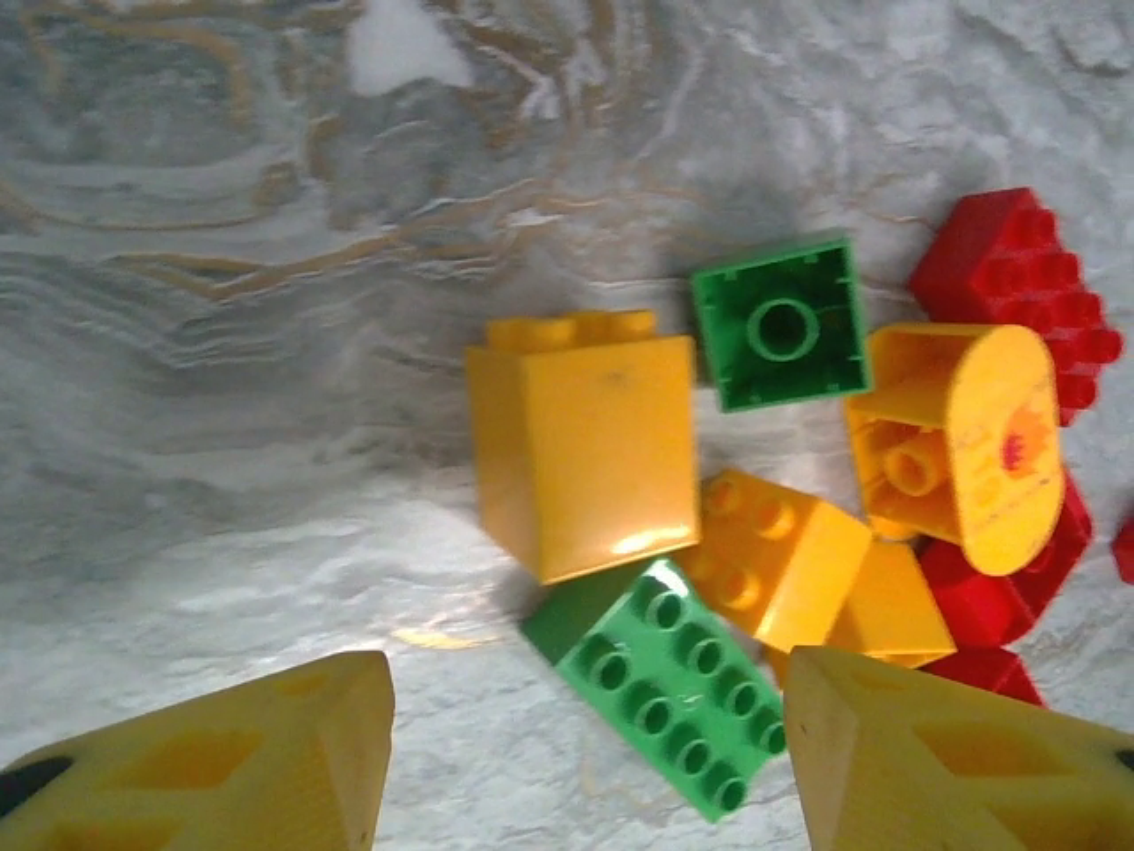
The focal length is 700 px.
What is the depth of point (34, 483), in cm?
10.8
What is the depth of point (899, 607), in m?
0.169
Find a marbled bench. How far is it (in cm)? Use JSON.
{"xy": [233, 357], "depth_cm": 11.8}
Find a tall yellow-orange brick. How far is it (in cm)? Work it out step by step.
Pixel: (585, 454)
Opposite edges: (575, 314), (597, 570)
Apparent span = sqrt((597 - 575)^2 + (570 - 314)^2) = 257 px
Real span: about 4.4 cm
Depth = focal length * real span / apparent span = 700 * 4.4 / 257 = 12.0 cm
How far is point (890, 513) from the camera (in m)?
0.184
